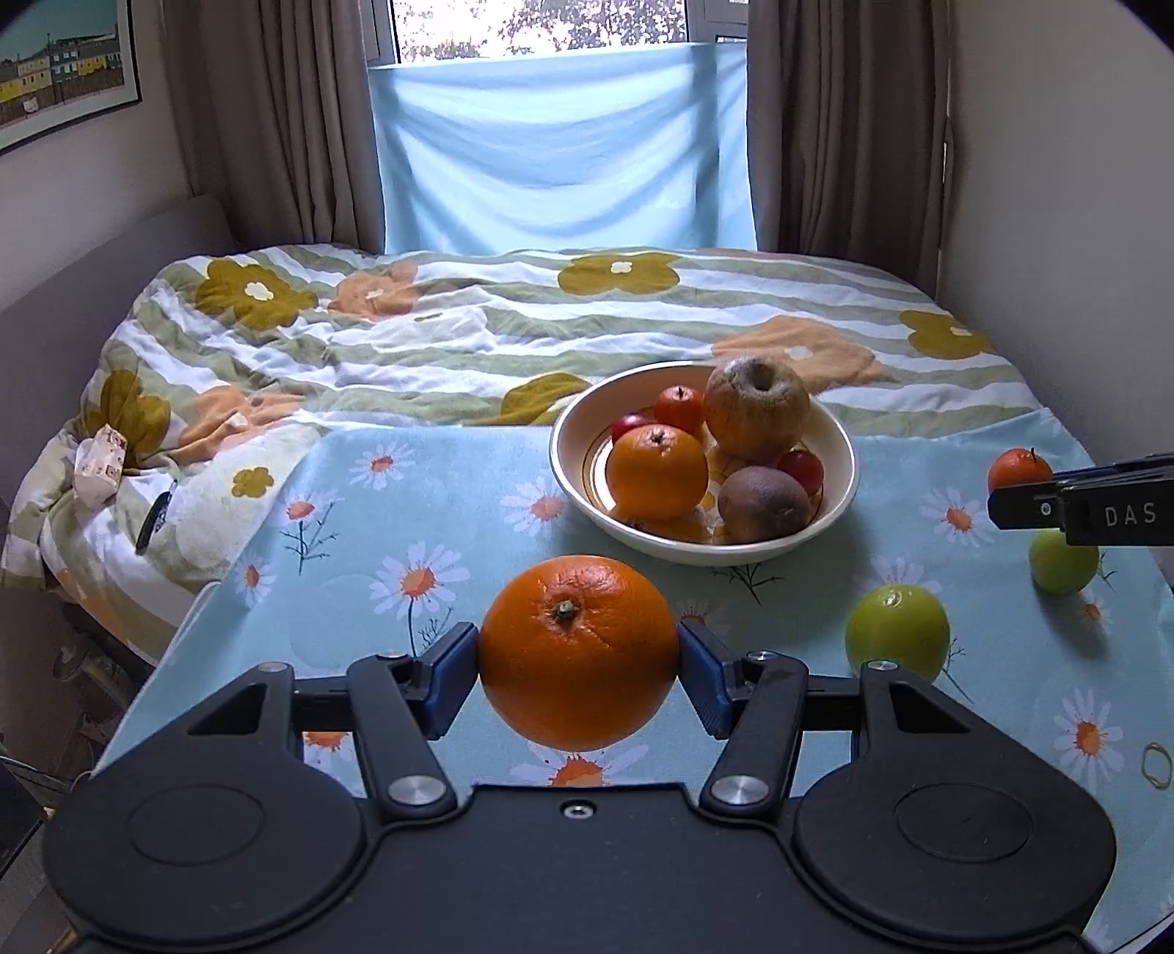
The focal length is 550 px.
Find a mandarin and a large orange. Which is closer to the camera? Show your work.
Mandarin: pixel (658, 468), depth ≈ 30.0 cm
Large orange: pixel (577, 647), depth ≈ 12.5 cm
Depths: 12.5 < 30.0
Closer: large orange
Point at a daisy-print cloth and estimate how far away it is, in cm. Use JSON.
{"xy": [352, 568], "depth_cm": 32.9}
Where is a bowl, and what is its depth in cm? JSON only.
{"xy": [580, 439], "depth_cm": 37.7}
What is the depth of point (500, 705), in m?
0.133
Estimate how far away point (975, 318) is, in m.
1.042
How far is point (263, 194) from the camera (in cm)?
124.1
